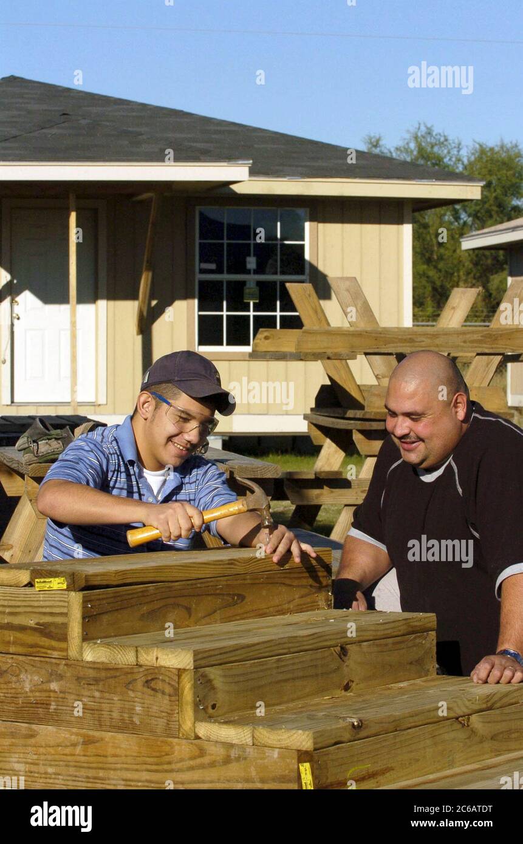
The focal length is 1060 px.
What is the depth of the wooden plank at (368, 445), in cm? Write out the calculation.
Opposite edges: (352, 436), (384, 436)
Physical size ~ 25.6 cm
Size in the image = 384 - 352 = 32 px
Distance from the camera = focal length * physical size / size in the image = 1060 * 25.6 / 32 = 848.0 cm
